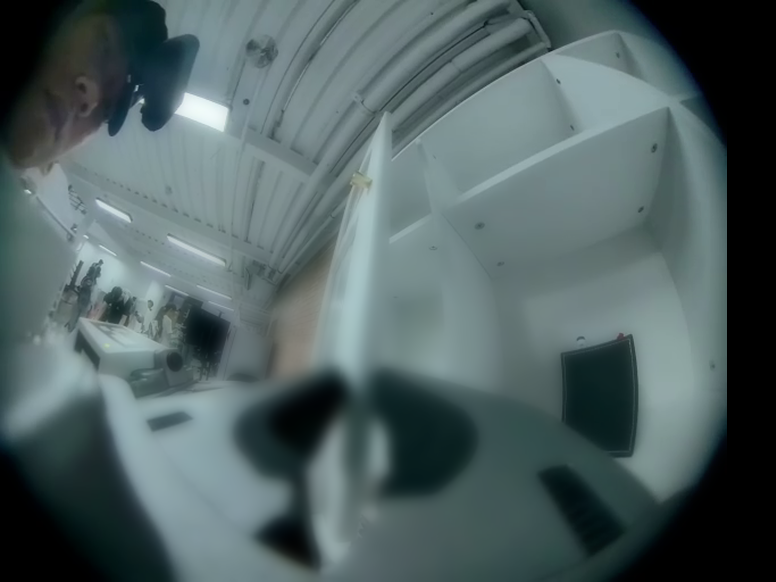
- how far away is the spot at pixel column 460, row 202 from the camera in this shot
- 19.3 centimeters
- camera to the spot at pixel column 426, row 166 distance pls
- 25.8 centimeters
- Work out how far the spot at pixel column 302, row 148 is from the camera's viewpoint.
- 120.6 centimeters
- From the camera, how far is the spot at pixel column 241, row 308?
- 261.6 centimeters
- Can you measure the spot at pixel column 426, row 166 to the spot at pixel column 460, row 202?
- 12.3 centimeters
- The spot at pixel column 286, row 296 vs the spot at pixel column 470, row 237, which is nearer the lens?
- the spot at pixel column 470, row 237
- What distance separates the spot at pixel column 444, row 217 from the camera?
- 21.8 centimeters
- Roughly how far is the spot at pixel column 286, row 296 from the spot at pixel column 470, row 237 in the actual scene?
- 272.2 centimeters
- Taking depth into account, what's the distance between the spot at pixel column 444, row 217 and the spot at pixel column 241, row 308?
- 331.1 centimeters
